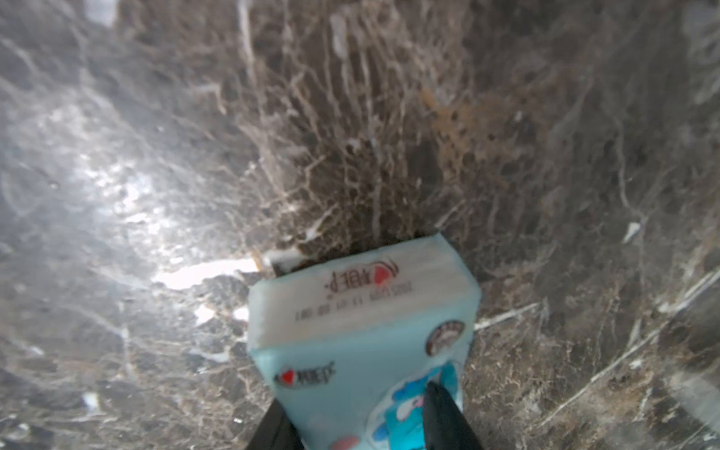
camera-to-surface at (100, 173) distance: 6.6cm.
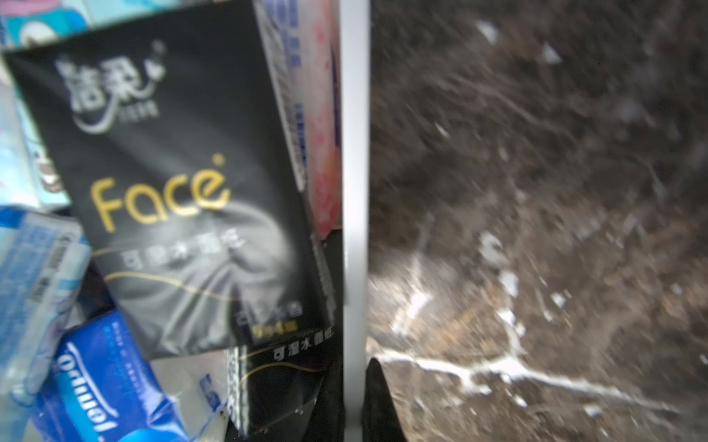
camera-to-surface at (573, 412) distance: 15.4cm.
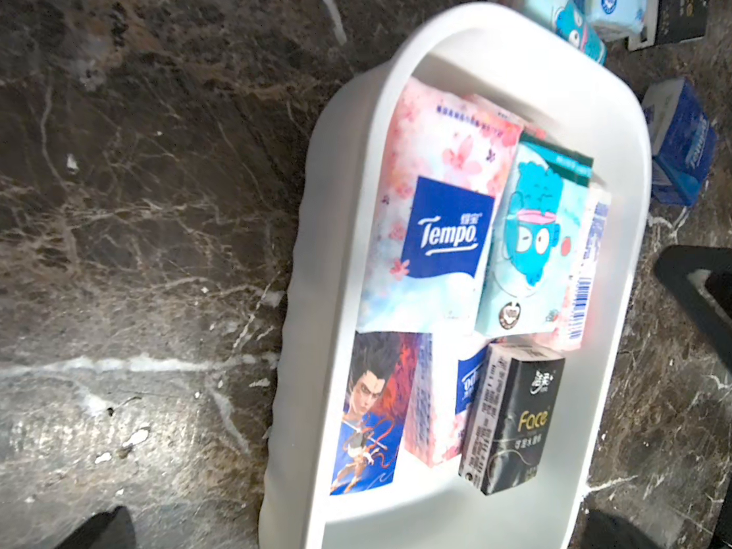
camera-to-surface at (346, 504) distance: 22.0cm.
